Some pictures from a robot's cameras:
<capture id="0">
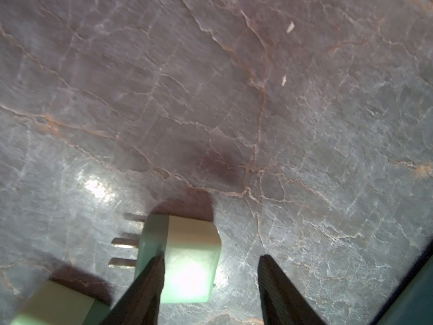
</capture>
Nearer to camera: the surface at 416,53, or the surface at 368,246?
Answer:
the surface at 416,53
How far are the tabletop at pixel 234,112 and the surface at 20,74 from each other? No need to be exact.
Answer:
about 12 centimetres
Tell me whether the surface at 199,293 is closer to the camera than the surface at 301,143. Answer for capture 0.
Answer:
yes
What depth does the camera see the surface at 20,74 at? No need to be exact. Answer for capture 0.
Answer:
about 9 centimetres
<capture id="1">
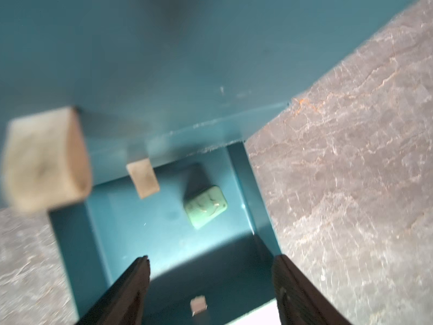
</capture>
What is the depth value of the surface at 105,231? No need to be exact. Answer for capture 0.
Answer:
about 12 centimetres
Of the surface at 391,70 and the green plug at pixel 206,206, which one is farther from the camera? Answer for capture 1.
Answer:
the surface at 391,70
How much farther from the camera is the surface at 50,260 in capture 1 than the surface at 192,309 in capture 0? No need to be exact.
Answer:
6 centimetres
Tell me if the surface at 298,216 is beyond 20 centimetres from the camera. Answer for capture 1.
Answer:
yes
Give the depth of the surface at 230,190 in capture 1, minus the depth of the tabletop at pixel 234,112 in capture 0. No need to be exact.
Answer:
12 centimetres
